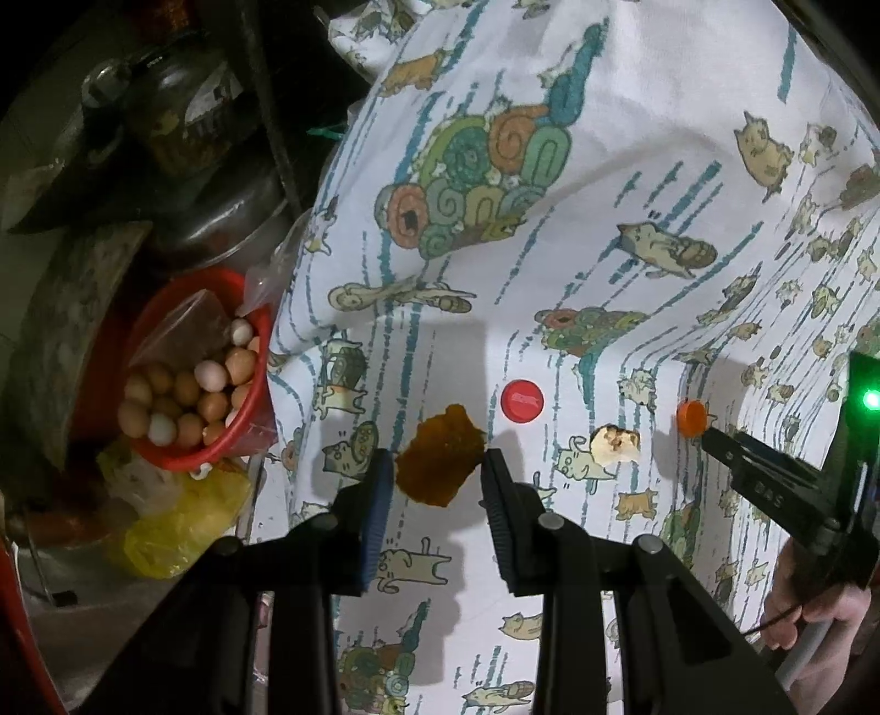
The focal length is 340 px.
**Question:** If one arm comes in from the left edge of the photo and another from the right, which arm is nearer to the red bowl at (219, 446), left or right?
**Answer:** left

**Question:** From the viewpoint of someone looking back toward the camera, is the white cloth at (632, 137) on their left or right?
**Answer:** left

